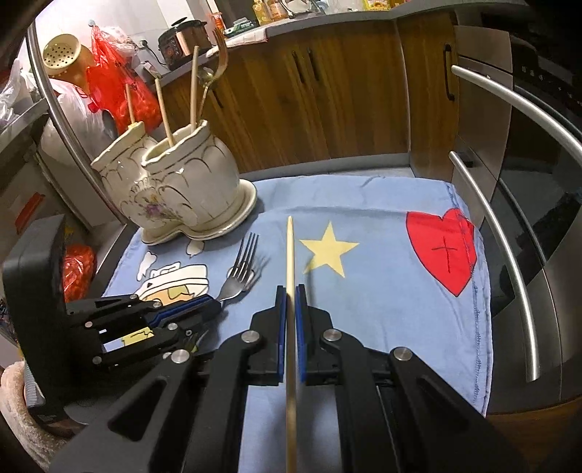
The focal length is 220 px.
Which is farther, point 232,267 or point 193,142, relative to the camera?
point 232,267

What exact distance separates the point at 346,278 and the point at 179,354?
13.8 centimetres

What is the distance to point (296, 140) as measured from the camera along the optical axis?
1024 millimetres

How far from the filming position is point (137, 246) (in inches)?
11.63

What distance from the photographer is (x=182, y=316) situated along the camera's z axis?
14.7 cm

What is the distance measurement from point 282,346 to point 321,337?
0.015 metres

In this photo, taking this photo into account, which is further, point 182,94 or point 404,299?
point 182,94

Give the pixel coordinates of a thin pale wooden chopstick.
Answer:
(289, 290)

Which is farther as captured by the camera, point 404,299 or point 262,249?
point 262,249

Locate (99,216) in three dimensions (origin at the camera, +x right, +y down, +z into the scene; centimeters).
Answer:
(-74.7, -8.7, 64.4)

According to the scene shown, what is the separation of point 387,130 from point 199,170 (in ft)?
3.252

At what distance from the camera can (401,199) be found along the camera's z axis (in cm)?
20.6

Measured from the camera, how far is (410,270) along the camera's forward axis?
15.6cm

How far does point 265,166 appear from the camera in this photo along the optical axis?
1181 millimetres

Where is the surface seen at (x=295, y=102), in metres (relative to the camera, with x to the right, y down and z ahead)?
(0.033, -0.608, 0.867)

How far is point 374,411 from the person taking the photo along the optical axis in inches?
1.67

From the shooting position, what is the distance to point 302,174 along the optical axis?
3.902ft

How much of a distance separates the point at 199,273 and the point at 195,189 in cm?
9.1
